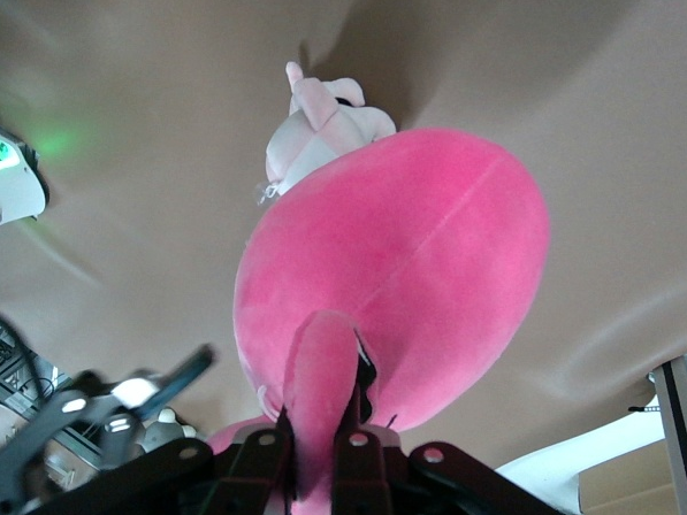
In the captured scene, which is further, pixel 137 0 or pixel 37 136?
pixel 37 136

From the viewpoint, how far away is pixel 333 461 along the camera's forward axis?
11.2cm

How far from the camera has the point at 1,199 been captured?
77.6cm

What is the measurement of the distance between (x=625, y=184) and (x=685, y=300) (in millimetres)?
153

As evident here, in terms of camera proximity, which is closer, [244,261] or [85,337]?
[244,261]

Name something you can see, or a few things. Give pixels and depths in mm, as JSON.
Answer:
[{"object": "small pale pink-and-white plush", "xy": [320, 128], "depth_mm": 380}]

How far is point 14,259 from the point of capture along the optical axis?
1030 millimetres

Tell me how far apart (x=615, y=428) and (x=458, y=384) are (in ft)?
1.78

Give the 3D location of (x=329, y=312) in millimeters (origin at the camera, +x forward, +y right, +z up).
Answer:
(143, -4, -18)

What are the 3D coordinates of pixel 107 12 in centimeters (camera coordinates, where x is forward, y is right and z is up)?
(56.5, -29.9, 31.1)

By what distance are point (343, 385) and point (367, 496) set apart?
0.04 metres

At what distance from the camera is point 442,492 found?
10.1 cm

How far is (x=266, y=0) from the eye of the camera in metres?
0.48

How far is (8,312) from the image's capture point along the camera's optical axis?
1.22 meters

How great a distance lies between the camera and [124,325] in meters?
0.99

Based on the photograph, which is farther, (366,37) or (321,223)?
(366,37)

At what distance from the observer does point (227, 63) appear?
0.54 metres
